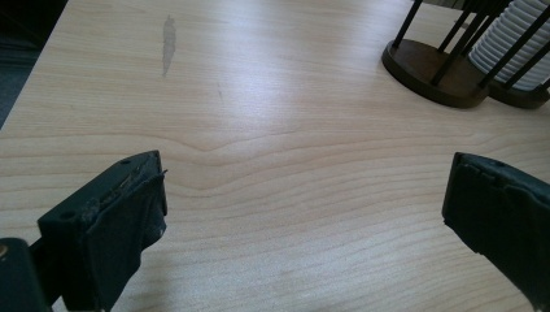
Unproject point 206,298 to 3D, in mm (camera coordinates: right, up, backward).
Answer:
(-26, -53, -105)

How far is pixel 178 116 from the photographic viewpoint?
16.6 centimetres

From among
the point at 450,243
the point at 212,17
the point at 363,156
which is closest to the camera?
the point at 450,243

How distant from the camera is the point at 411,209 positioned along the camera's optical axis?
0.160m

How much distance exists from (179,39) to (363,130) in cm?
15.9

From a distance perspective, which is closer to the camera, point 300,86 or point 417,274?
point 417,274

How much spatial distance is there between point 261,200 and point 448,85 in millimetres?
224

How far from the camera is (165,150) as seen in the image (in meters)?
0.147

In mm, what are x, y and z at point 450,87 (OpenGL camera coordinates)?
(162, 63, -257)

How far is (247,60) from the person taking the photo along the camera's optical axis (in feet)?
0.739

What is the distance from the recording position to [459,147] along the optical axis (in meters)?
0.215

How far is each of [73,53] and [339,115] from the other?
0.600 feet

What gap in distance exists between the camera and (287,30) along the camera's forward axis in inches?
11.15

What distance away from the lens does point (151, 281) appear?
104 millimetres

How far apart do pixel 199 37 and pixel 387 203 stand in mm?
192

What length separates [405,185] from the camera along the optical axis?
0.564ft

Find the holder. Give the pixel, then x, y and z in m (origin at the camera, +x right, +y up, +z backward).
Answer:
(428, 64), at (0.155, 0.092, -0.281)

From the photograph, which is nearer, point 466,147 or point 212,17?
point 466,147
